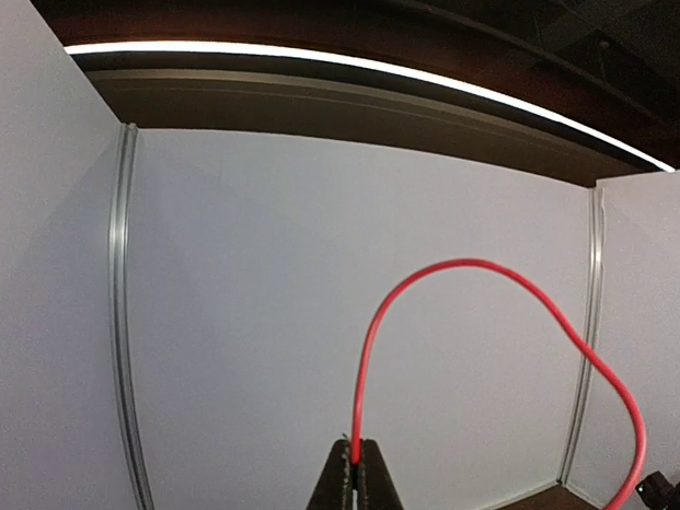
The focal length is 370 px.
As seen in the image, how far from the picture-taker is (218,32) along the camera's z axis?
2100mm

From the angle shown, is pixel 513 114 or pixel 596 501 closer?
pixel 596 501

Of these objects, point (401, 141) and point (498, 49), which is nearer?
point (498, 49)

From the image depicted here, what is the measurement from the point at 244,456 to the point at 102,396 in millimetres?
320

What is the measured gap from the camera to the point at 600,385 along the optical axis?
856 mm

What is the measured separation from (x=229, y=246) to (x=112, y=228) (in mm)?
231

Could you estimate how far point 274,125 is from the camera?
2.768 meters

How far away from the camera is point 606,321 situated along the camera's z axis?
2.860ft

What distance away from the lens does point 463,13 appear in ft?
6.311

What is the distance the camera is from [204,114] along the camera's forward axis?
8.645ft

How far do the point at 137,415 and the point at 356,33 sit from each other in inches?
100.66

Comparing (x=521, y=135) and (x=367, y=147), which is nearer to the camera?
(x=367, y=147)

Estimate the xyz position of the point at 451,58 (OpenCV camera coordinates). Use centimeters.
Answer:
(84.5, -151.5, 247.2)

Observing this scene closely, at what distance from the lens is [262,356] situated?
69.0 cm

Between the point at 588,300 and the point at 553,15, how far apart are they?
6.723 feet

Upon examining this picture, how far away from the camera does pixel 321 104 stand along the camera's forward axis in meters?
2.835

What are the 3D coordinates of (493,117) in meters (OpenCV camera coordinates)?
(1.414, -1.286, 3.065)
